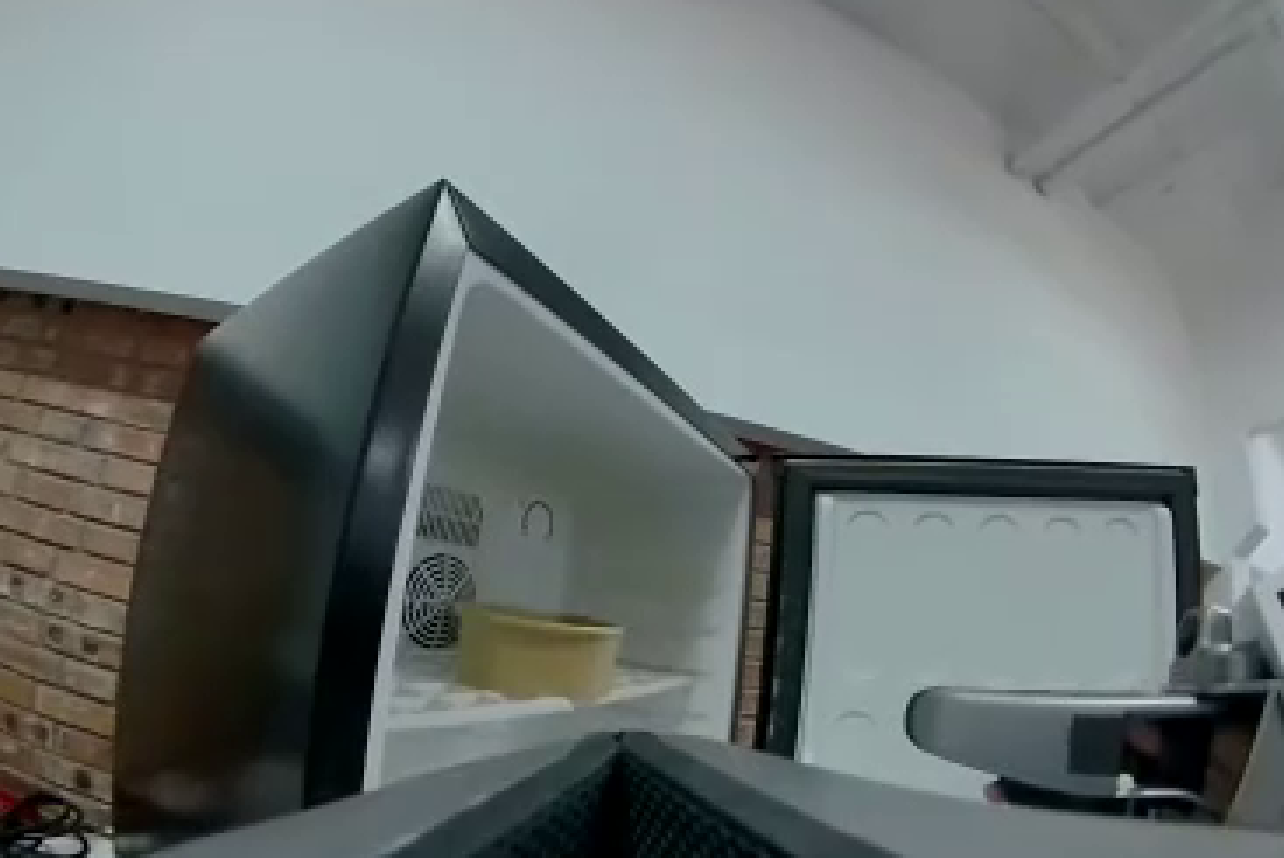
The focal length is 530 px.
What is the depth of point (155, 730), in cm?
24.1
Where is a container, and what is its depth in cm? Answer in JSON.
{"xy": [537, 653], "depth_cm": 31.1}
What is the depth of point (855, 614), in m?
0.43
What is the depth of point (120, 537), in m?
0.70
